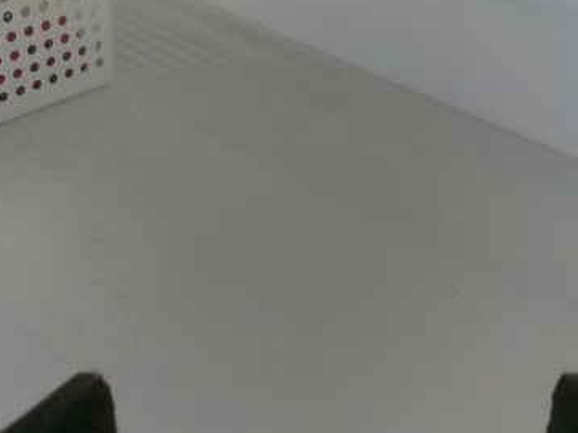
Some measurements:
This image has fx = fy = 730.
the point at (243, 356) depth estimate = 42.8 cm.
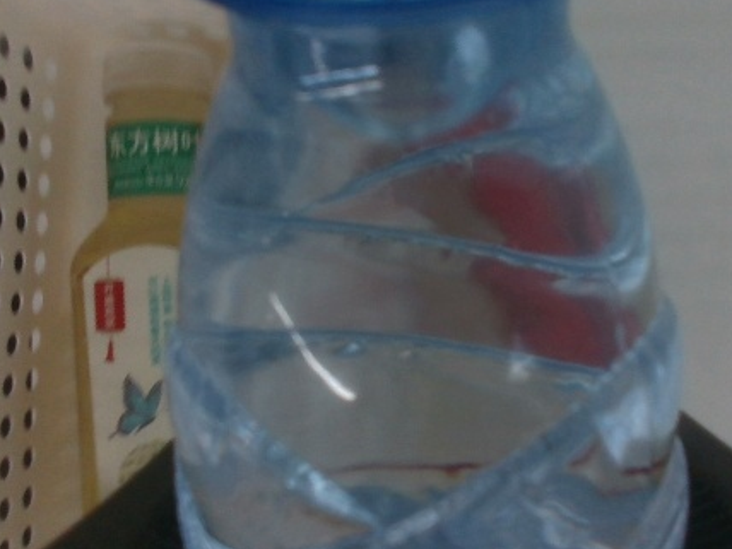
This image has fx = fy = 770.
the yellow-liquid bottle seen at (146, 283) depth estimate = 30.2 cm.
